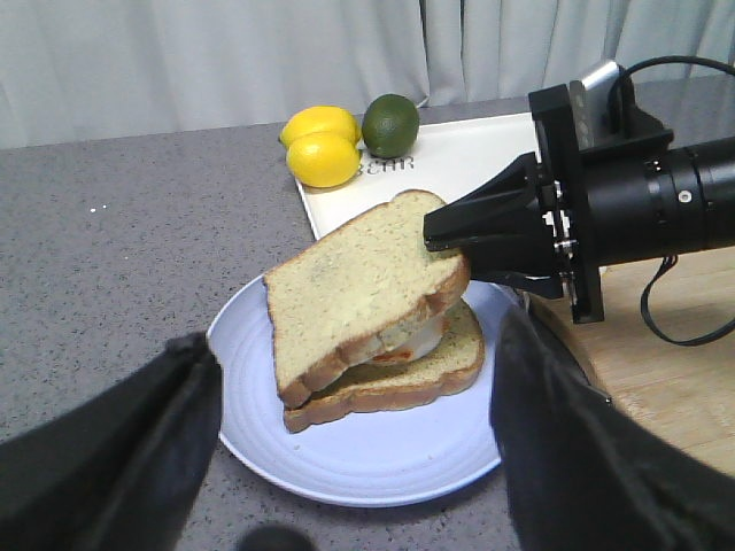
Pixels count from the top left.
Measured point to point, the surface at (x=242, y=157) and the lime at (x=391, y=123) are 184 mm apart.
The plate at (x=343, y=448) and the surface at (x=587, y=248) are 182 mm apart.
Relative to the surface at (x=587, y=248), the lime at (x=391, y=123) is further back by 338 mm.
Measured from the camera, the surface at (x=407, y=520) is 309 mm away.
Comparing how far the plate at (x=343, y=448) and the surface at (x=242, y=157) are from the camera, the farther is the surface at (x=242, y=157).
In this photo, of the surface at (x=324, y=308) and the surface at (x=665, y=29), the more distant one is the surface at (x=665, y=29).
